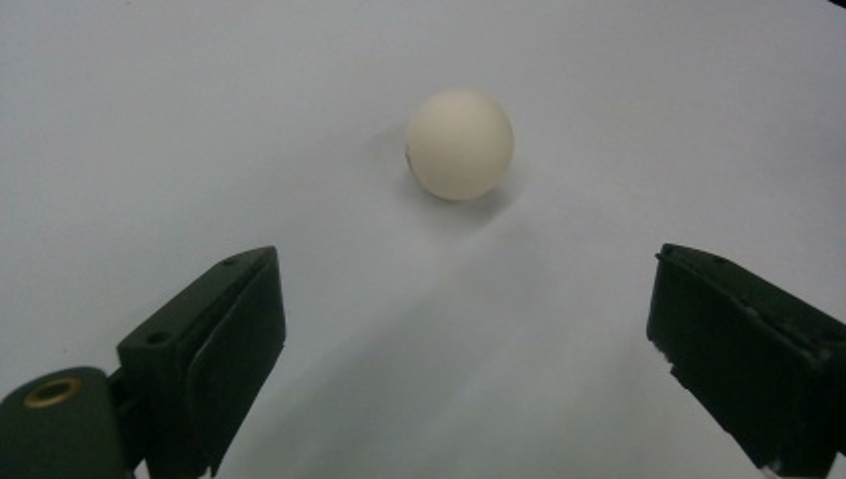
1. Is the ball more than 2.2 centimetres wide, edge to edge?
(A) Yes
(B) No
A
